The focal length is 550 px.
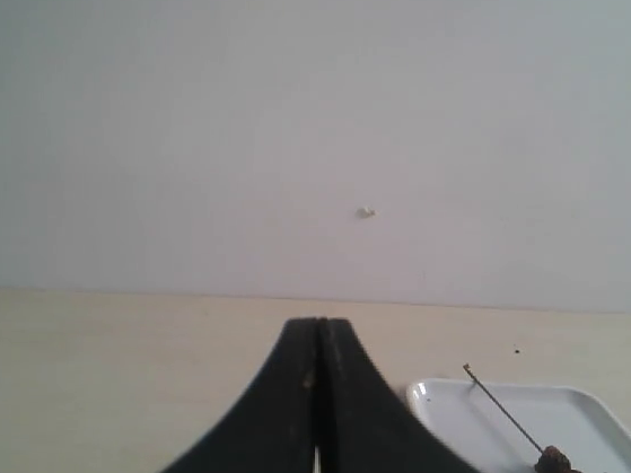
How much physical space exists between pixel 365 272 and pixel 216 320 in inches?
7.86

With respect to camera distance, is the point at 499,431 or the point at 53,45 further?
the point at 53,45

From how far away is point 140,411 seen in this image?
1.641 feet

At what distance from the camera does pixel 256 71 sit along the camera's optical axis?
24.76 inches

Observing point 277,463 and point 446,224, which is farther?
point 446,224

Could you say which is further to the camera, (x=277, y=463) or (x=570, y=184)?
(x=570, y=184)

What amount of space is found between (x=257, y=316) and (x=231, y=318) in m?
0.03

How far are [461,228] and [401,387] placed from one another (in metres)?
0.24

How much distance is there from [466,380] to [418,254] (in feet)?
0.65

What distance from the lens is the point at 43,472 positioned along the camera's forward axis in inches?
16.73

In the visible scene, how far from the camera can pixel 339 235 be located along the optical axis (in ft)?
2.32

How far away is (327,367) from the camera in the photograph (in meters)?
0.10

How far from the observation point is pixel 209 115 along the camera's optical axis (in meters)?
0.64

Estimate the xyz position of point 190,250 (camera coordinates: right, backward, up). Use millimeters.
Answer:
(-157, -696, -17)

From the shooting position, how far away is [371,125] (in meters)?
0.66

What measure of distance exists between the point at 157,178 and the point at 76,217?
4.25 inches

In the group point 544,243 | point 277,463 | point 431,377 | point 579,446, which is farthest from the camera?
point 544,243

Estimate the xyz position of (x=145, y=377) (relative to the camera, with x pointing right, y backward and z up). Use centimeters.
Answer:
(-16.5, -54.8, -13.6)

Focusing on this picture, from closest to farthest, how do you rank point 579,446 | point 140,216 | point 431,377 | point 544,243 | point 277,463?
point 277,463 < point 579,446 < point 431,377 < point 140,216 < point 544,243

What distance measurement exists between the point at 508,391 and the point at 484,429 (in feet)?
0.23

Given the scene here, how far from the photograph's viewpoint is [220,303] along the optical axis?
0.71 m

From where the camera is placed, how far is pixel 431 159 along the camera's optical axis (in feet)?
2.25

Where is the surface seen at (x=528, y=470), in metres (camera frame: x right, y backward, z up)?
(0.175, -0.469, -0.191)
